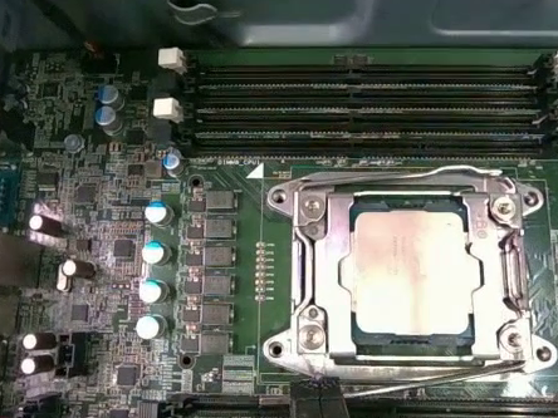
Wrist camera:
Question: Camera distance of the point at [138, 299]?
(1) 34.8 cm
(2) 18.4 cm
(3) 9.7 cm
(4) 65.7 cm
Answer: 2

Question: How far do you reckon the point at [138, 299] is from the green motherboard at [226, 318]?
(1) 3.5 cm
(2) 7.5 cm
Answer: 1

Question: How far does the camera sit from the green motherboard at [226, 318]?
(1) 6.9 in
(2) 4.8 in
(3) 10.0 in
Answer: 1

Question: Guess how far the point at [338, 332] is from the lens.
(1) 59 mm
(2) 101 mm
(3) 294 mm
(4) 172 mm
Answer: 4

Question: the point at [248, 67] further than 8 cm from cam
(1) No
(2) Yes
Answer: 2

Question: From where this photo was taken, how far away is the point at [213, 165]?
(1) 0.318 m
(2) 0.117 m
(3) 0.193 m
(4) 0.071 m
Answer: 3

